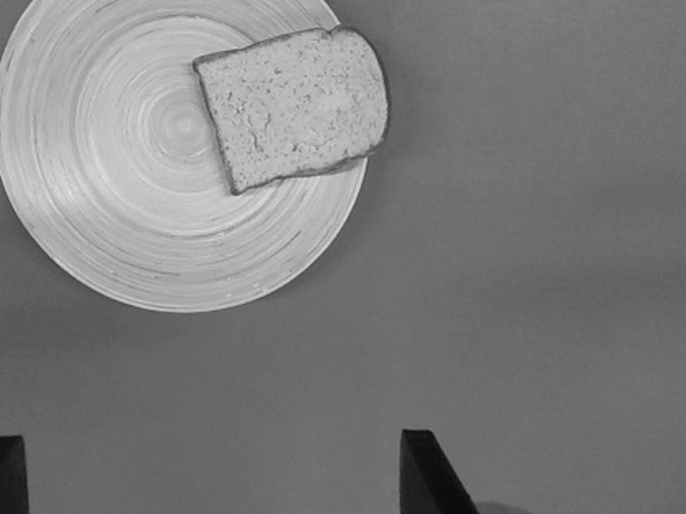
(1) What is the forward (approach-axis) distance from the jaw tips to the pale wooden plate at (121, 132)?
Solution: 37.8 cm more.
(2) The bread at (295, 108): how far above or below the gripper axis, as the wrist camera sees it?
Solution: Roughly 10.9 cm up.
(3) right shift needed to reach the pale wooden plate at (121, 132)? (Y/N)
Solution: N
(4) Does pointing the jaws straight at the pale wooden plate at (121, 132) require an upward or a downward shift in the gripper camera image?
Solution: Should be up.
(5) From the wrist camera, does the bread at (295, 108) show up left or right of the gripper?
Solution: Right for the bread at (295, 108).
